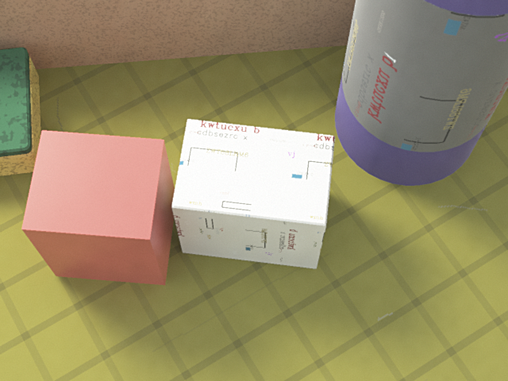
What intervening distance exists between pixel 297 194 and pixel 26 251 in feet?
0.478

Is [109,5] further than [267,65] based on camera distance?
No

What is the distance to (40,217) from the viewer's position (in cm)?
35.3

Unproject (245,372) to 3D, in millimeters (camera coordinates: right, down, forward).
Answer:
(-4, 86, 393)

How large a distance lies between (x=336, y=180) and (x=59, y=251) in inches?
5.73

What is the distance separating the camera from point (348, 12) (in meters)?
0.435

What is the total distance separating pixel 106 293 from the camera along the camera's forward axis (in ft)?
1.340

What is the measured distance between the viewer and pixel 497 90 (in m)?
0.355

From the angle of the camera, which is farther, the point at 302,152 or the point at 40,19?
the point at 40,19

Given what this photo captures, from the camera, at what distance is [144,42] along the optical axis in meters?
0.444

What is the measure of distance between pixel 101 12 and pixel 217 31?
6.2cm

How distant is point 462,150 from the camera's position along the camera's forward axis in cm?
40.6

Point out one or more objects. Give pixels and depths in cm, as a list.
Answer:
- box (253,193): 36.2 cm

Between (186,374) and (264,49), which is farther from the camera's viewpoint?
(264,49)

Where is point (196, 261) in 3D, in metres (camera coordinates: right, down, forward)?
(-0.029, 0.035, 0.415)

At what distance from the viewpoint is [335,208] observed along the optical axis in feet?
1.398

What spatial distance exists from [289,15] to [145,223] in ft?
0.482

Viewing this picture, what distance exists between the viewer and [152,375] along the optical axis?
0.393 meters
